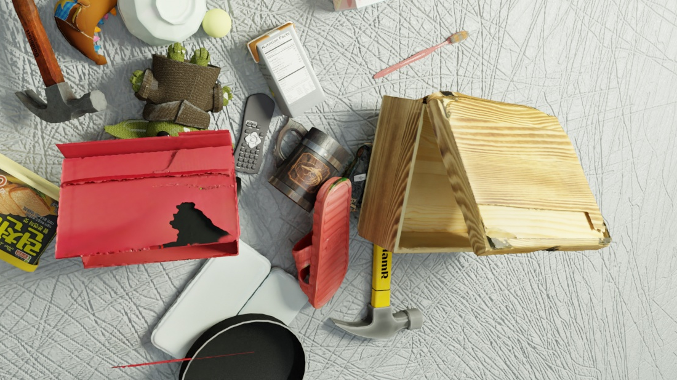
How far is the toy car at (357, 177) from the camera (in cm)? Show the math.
Edge pixels: (364, 143), (352, 211)
Actual size across the view: about 11.0 cm
Size in pixels = sqrt((364 - 352)^2 + (211 - 143)^2) = 69 px
Focal length: about 560 px
Distance from the camera = focal length * actual size / size in pixels = 560 * 11.0 / 69 = 89.3 cm
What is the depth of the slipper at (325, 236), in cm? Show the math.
Edge pixels: (325, 181), (320, 308)
Actual size across the view: about 19.9 cm
Size in pixels = sqrt((325 - 320)^2 + (308 - 181)^2) = 127 px
Distance from the camera = focal length * actual size / size in pixels = 560 * 19.9 / 127 = 87.7 cm
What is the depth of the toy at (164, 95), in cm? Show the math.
Edge pixels: (104, 129), (232, 93)
Actual size across the view: about 18.1 cm
Size in pixels = sqrt((232 - 104)^2 + (129 - 93)^2) = 133 px
Distance from the camera = focal length * actual size / size in pixels = 560 * 18.1 / 133 = 76.2 cm
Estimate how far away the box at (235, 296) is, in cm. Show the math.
Edge pixels: (257, 252), (175, 358)
Actual size across the view: about 21.2 cm
Size in pixels = sqrt((257 - 175)^2 + (358 - 252)^2) = 134 px
Distance from the camera = focal length * actual size / size in pixels = 560 * 21.2 / 134 = 88.6 cm
